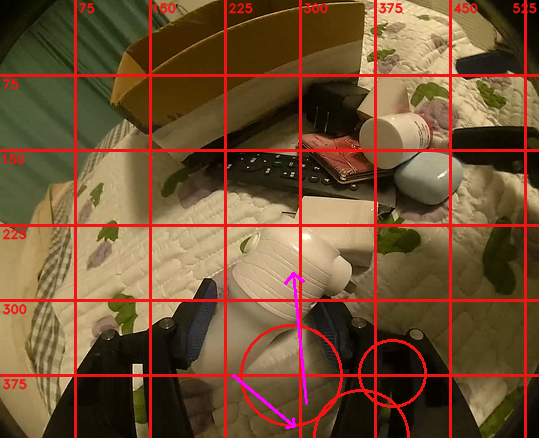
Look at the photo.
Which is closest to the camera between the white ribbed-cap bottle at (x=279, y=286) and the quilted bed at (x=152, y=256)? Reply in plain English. The white ribbed-cap bottle is closest.
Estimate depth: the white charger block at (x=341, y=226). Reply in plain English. It's about 0.115 m away.
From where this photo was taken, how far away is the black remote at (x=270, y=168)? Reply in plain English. Approximately 0.152 m.
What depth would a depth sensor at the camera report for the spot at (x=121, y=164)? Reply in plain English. Its depth is about 0.236 m.
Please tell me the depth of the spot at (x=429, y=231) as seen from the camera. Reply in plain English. That's 0.098 m.
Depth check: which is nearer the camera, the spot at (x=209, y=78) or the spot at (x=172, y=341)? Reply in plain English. The spot at (x=172, y=341) is closer.
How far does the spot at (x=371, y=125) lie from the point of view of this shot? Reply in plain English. Maybe 0.109 m.
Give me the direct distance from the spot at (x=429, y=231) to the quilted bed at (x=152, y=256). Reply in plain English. Around 0.205 m, point to point.
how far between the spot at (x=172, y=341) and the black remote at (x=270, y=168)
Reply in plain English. Somewhere around 0.130 m.
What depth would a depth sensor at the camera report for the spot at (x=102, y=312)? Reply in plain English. Close to 0.135 m.
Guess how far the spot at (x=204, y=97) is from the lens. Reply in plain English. Somewhere near 0.117 m.
